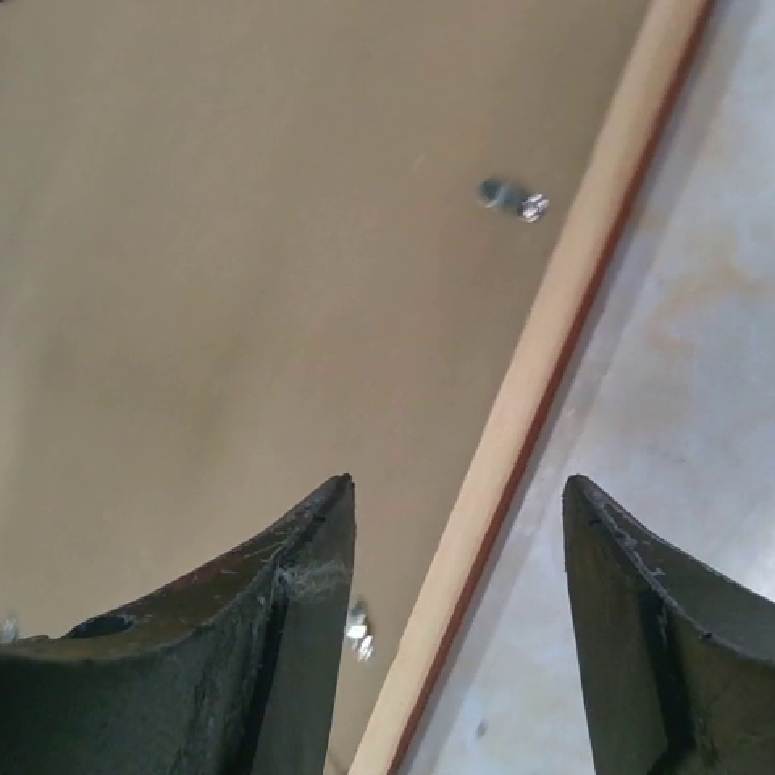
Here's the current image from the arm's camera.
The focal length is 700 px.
Q1. How far is the brown board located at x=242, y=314 from the end of the gripper fingers?
A1. 16 centimetres

